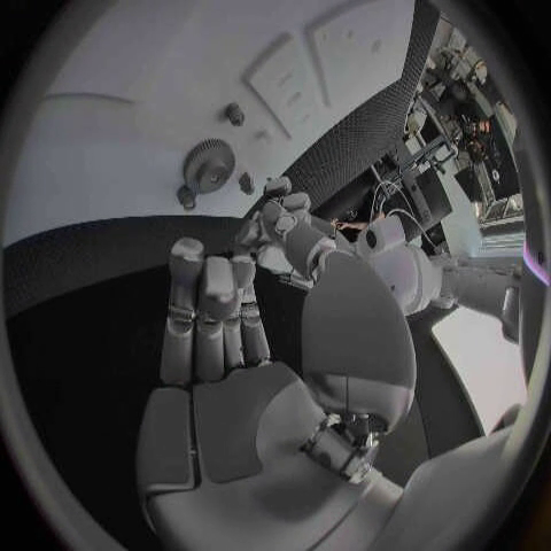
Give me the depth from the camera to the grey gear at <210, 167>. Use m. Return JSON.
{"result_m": 0.138}
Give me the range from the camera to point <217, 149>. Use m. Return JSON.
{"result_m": 0.132}
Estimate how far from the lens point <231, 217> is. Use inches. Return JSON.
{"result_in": 11.9}
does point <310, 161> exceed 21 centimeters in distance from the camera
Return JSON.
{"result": true}
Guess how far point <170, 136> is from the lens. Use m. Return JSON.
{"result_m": 0.097}
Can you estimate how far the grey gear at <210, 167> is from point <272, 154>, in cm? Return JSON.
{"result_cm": 10.5}
